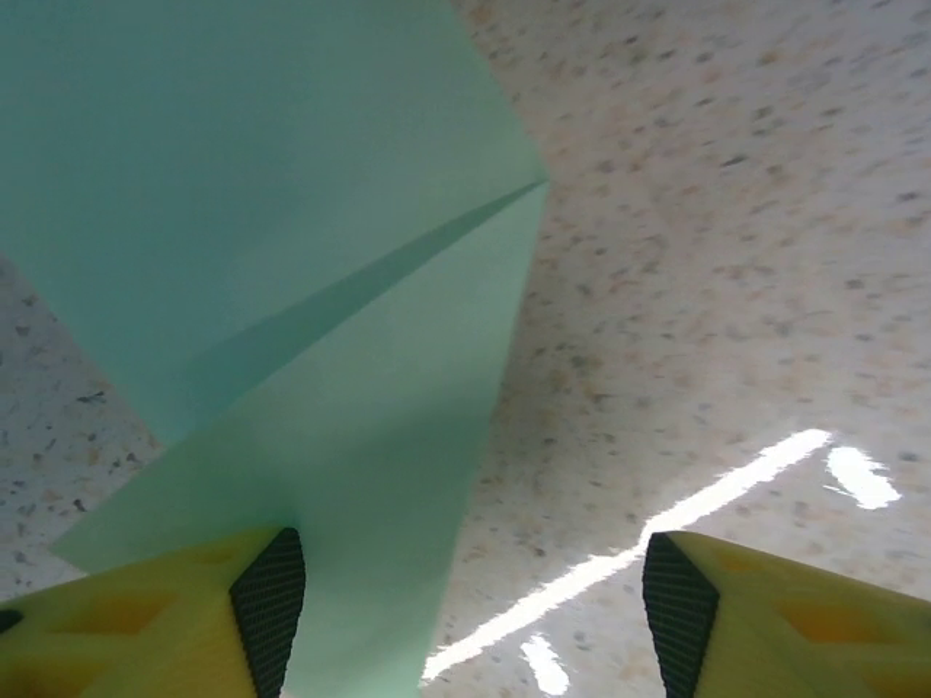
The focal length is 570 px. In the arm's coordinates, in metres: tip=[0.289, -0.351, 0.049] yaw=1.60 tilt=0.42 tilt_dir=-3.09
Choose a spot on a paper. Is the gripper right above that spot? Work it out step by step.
Paper: at (272, 204)
Where the gripper would land: (475, 490)
Offset right in the image ≈ -0.044 m
Offset up in the image ≈ 0.064 m
Image right, in the arm's axes = (cos(yaw), sin(yaw)) = (cos(1.60), sin(1.60)) = (-0.029, 1.000)
Image up, in the arm's axes = (-sin(yaw), cos(yaw)) = (-1.000, -0.029)
Move = offset right * image right + offset up * image up = -0.044 * (-0.029, 1.000) + 0.064 * (-1.000, -0.029) = (-0.063, -0.046) m
Target = tip + move = (0.289, -0.351) + (-0.063, -0.046) = (0.226, -0.397) m
Length of the move = sqrt((-0.063)^2 + (-0.046)^2) = 0.078 m
Lined up (within 0.02 m)? 0.078 >= 0.02, so no
